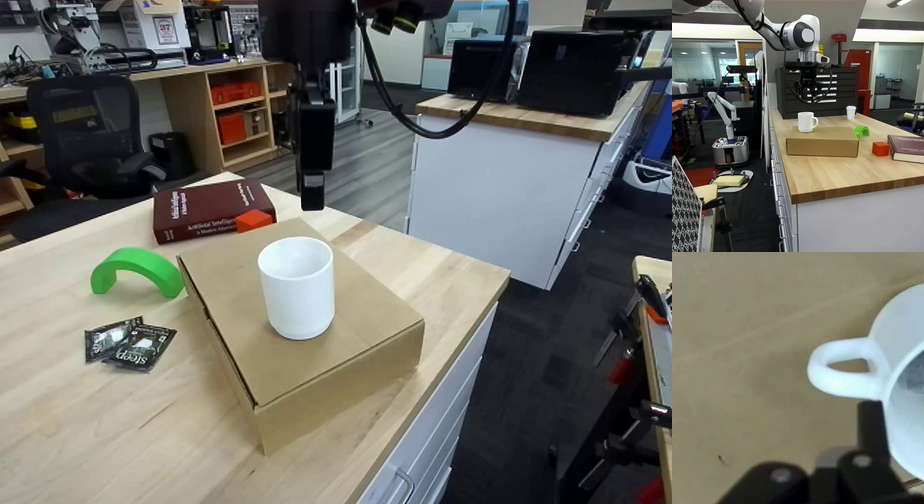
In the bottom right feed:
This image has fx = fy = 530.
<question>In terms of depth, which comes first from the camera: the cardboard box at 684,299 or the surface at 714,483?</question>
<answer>The cardboard box at 684,299</answer>
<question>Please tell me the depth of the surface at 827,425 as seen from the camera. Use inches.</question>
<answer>Approx. 13 inches</answer>
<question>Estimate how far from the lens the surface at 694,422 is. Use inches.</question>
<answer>Approx. 13 inches</answer>
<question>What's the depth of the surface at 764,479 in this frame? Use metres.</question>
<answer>Approx. 0.12 metres</answer>
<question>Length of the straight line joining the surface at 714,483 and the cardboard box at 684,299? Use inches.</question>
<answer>Approx. 5 inches</answer>
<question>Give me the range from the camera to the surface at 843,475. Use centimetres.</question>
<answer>Approx. 12 centimetres</answer>
